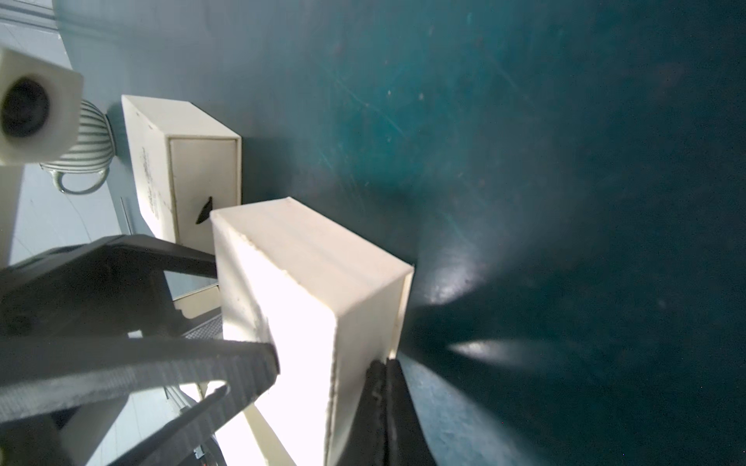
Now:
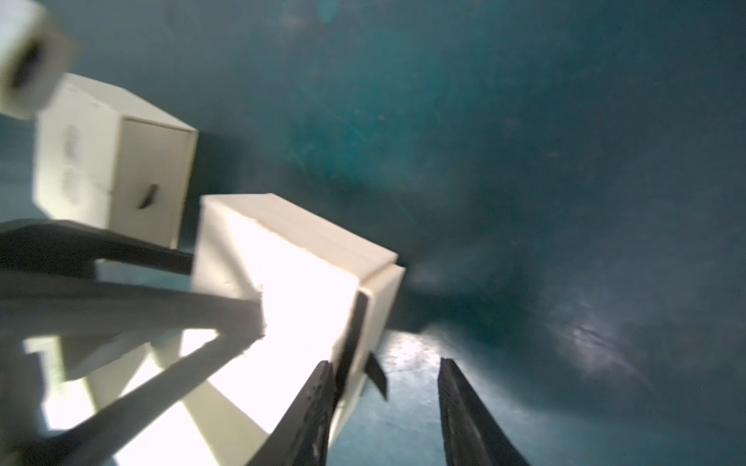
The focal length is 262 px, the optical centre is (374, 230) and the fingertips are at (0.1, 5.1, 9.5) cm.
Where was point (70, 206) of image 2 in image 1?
[156, 220]
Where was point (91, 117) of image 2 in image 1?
[150, 139]
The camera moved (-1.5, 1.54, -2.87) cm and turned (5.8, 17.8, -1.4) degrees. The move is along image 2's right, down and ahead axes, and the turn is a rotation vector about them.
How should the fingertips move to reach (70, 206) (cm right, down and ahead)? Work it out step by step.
Same point in image 1: (156, 220)
Lens distortion: small
Corrected for the turn = (156, 220) rotated by (-5.8, -17.8, 1.4) degrees = (-38, 239)
Parallax in x = -38 − 70 = -108 px
Pixels from centre = -38 − 374 = -412 px
Depth = (focal length × move right − pixels from centre × move ahead) ÷ parallax = (262 × (-1.5) − (-412) × (-2.87)) ÷ (-108) = (-393 − 1182.44) ÷ (-108) = -1575.44 ÷ (-108) = 14.6 cm
Right of the camera = (x − centre x) × depth ÷ focal length = (70 − 374) × 14.6 ÷ 262 = -16.9 cm
Down from the camera = (y − centre y) × depth ÷ focal length = (206 − 230) × 14.6 ÷ 262 = -1.3 cm
Offset = (right, down, depth) − fingertips = (-16.9, -1.3, 14.6) − (0.1, 5.1, 9.5) = (-17.0, -6.4, 5.1) cm
Between the fingers? no
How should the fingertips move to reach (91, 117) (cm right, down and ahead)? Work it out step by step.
Same point in image 1: (150, 139)
Lens distortion: small
Corrected for the turn = (150, 139) rotated by (-5.8, -17.8, 1.4) degrees = (-31, 127)
Parallax in x = -31 − 91 = -122 px
Pixels from centre = -31 − 374 = -405 px
Depth = (focal length × move right − pixels from centre × move ahead) ÷ parallax = (262 × (-1.5) − (-405) × (-2.87)) ÷ (-122) = (-393 − 1162.35) ÷ (-122) = -1555.35 ÷ (-122) = 12.7 cm
Right of the camera ≈ -13.8 cm
Down from the camera ≈ -5.1 cm
Offset = (right, down, depth) − fingertips = (-13.8, -5.1, 12.7) − (0.1, 5.1, 9.5) = (-13.9, -10.2, 3.2) cm
Between the fingers? no
